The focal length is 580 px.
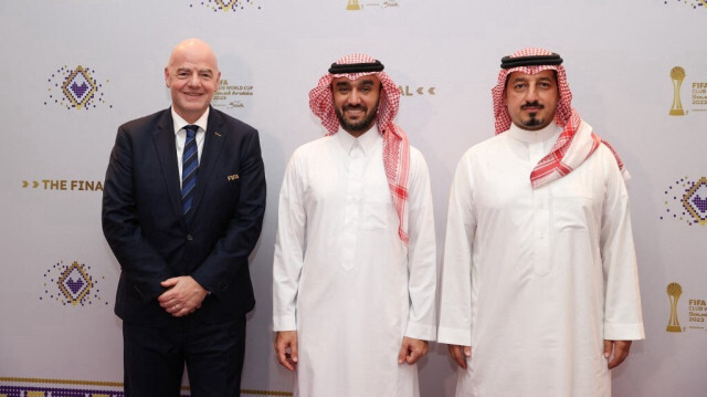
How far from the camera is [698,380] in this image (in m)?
2.80

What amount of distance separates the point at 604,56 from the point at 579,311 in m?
1.31

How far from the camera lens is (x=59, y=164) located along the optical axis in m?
3.10

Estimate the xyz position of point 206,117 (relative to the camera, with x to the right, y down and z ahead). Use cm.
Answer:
(-63, -34, 248)

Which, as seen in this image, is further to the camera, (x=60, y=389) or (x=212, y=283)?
(x=60, y=389)

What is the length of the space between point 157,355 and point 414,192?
1.23 meters

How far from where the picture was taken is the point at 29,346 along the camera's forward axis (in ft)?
10.3

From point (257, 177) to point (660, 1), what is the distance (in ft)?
6.77

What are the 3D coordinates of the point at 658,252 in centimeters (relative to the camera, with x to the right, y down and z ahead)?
(147, 26, 281)

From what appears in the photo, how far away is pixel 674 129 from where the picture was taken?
2.79 metres

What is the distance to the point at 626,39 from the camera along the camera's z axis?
2783 millimetres

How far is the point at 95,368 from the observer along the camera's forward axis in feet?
10.2

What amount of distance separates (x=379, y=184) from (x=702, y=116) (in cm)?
166

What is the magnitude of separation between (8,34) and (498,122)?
8.46 ft

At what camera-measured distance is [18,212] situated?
3.12 metres

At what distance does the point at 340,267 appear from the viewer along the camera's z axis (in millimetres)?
2250

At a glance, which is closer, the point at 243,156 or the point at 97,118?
the point at 243,156

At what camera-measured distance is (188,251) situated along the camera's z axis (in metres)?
2.35

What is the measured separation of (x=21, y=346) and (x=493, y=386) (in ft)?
8.23

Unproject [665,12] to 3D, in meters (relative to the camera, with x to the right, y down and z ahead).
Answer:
(1.48, -0.88, 2.77)
